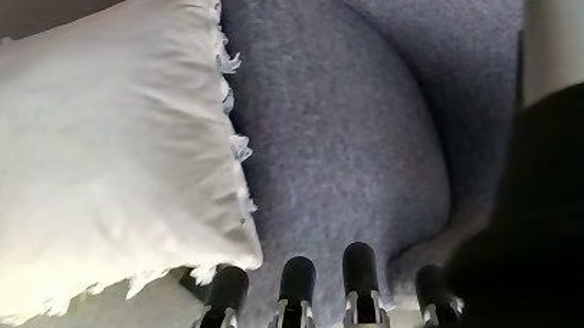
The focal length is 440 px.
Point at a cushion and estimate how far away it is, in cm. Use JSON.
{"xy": [108, 177], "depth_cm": 47.9}
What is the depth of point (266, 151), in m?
0.566
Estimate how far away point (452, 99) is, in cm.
101.9
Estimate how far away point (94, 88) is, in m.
0.505
